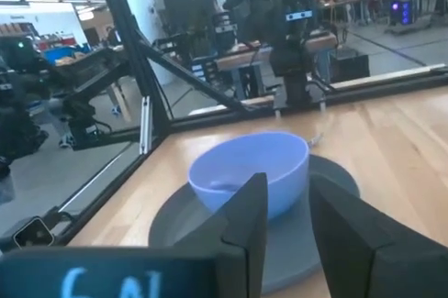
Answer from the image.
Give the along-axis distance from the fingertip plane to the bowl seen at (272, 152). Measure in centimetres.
around 28.3 cm
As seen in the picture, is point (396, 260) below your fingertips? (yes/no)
yes
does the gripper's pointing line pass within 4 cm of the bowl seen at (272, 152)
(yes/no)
no
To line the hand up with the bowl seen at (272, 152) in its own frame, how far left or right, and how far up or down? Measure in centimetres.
0.5 cm to the right, 9.4 cm down
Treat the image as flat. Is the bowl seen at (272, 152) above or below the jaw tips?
above
